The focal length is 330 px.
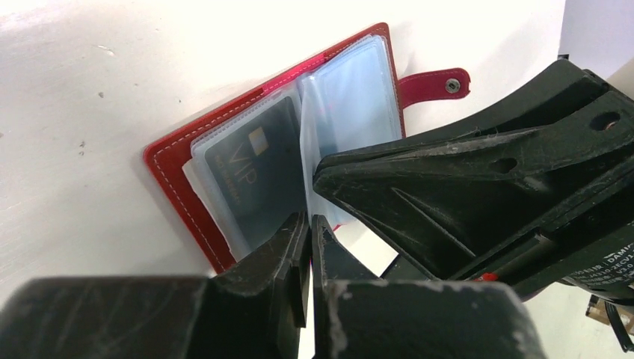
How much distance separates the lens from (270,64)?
5.84 inches

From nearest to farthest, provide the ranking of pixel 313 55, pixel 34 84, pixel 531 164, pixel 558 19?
pixel 34 84 < pixel 531 164 < pixel 313 55 < pixel 558 19

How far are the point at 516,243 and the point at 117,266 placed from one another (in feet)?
0.519

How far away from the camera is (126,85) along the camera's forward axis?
4.32 inches

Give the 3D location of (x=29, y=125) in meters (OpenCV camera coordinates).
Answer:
(-0.086, -0.017, 0.094)

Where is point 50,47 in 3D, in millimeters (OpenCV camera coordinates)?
(-79, -40, 94)

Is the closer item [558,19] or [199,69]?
[199,69]

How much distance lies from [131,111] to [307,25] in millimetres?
92

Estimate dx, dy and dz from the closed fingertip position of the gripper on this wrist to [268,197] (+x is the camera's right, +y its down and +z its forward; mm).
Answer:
(-21, -10, 7)

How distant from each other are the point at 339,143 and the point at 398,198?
0.165 ft

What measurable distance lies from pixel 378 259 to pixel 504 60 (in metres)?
0.279

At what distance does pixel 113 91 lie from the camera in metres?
0.107

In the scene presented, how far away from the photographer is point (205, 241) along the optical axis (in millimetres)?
143

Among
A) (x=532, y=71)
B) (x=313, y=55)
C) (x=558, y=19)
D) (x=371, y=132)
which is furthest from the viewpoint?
(x=558, y=19)

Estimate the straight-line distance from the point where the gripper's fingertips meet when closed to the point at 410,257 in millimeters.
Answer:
51

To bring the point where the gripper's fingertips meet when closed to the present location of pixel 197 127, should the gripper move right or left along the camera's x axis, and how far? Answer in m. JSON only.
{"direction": "left", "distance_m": 0.045}

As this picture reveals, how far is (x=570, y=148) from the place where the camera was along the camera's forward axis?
0.110 meters

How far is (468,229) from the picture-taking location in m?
0.143

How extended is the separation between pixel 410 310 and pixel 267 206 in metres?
0.132

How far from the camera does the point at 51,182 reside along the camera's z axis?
0.101 metres

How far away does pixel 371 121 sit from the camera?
0.195 metres

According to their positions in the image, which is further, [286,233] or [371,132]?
[371,132]

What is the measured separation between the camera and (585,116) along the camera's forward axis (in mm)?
113

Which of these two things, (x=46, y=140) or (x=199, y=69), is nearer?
(x=46, y=140)

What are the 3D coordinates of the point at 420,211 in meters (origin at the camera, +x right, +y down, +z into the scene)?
(0.044, 0.012, 0.145)

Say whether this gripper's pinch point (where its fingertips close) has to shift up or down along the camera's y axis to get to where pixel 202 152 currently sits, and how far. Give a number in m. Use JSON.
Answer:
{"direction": "up", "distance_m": 0.029}

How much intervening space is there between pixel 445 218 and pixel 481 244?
0.78 inches
